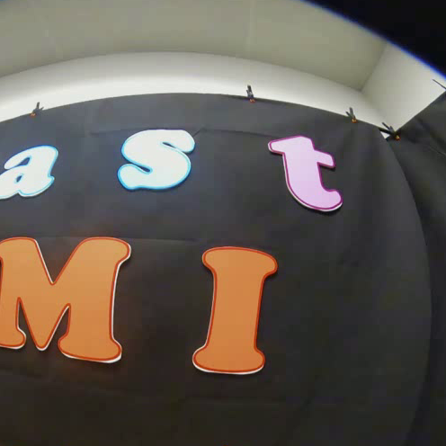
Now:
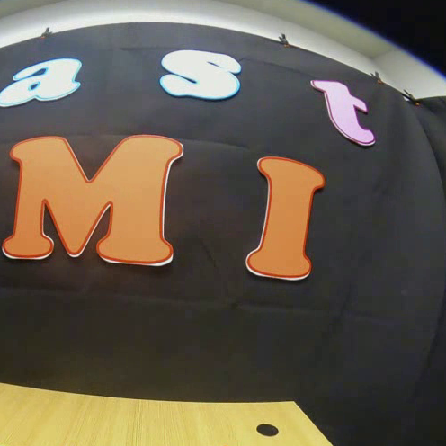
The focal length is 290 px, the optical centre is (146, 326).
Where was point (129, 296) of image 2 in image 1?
[87, 386]
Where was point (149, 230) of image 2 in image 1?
[100, 330]
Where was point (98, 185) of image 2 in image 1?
[59, 287]
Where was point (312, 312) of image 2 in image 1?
[269, 402]
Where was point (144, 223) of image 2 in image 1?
[96, 323]
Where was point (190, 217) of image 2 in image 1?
[137, 316]
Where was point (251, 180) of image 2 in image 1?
[196, 275]
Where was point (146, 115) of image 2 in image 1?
[103, 213]
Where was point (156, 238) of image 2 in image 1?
[107, 338]
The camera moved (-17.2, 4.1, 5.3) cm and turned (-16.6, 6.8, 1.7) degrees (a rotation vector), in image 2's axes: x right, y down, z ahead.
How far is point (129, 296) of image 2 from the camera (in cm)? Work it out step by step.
Same point in image 1: (87, 386)
Lens distortion: too large to triangulate
Estimated depth: about 57.2 cm
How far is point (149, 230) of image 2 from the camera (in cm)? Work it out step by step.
Same point in image 1: (100, 330)
Lens distortion: too large to triangulate
Estimated depth: about 51.4 cm
